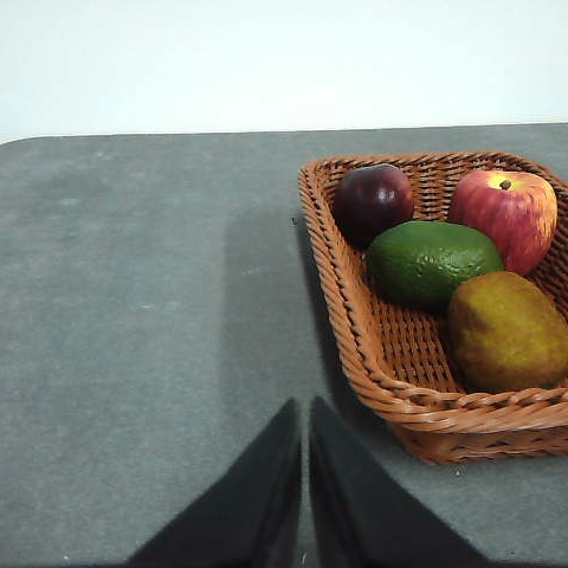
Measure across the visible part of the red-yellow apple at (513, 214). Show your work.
Real size: about 7.2 cm
Endpoints: (466, 174), (550, 245)
Size in pixels = sqrt((550 - 466)^2 + (245 - 174)^2) = 110 px
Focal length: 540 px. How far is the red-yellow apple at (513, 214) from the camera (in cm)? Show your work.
Distance from the camera = focal length * real size / size in pixels = 540 * 7.2 / 110 = 35.3 cm
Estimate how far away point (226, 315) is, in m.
0.358
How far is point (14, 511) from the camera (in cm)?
23.3
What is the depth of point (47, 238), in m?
0.446
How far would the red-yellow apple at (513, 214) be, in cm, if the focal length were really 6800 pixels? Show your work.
Distance from the camera = focal length * real size / size in pixels = 6800 * 7.2 / 110 = 445.1 cm
